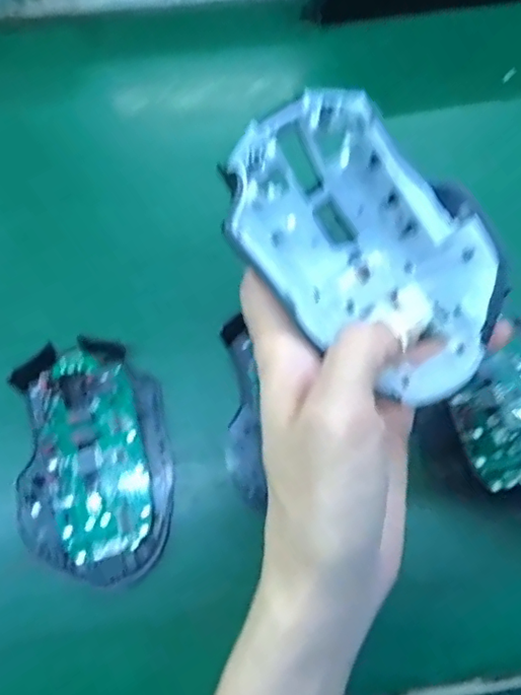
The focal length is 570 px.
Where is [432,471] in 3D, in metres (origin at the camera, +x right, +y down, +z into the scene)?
(0.100, 0.072, 0.329)

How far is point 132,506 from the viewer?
27.5 cm

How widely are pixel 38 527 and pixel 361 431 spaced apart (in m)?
0.180

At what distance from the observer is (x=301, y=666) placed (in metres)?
0.181

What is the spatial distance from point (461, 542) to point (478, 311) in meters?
0.174

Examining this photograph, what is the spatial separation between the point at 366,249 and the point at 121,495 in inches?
6.44

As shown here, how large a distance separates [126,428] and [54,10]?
27.0 cm

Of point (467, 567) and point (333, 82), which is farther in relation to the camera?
point (333, 82)

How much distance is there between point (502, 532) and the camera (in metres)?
0.318

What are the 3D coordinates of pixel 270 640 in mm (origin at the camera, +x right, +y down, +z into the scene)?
(3, 92, 181)

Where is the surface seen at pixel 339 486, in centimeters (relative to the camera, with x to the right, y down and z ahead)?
(2.3, 4.0, 16.5)

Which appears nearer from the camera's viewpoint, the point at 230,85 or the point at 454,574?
the point at 454,574

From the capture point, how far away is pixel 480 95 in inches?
13.78

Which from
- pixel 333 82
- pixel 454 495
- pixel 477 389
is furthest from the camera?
pixel 333 82

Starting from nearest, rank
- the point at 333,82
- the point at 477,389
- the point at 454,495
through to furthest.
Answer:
the point at 477,389 < the point at 454,495 < the point at 333,82

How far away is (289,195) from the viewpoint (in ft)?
0.709

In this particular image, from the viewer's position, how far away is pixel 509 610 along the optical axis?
0.304 meters

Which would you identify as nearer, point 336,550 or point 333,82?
point 336,550

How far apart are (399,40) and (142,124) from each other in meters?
0.178

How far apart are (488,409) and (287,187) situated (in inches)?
6.21

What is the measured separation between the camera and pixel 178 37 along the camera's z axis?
369mm

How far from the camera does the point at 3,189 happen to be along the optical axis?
382 millimetres

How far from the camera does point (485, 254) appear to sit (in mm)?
197
